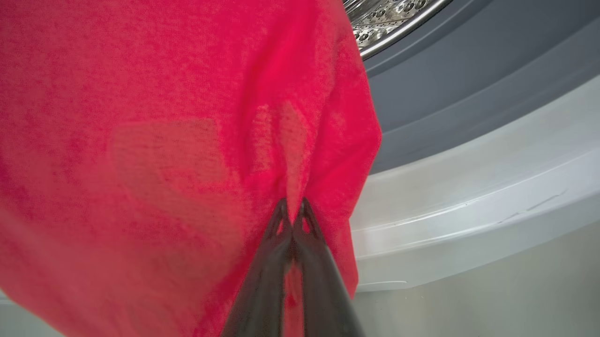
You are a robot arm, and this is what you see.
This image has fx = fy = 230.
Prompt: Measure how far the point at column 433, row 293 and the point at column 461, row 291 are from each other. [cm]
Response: 5.7

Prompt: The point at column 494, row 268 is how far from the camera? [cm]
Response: 42.2

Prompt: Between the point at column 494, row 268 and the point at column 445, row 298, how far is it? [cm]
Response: 14.0

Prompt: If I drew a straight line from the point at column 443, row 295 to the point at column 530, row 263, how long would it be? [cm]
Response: 24.1

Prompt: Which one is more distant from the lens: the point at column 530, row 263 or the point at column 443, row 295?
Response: point at column 530, row 263

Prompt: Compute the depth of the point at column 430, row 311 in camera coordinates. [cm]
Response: 35.7

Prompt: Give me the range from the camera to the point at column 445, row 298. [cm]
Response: 37.3

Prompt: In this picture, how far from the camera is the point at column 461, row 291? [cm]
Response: 38.5

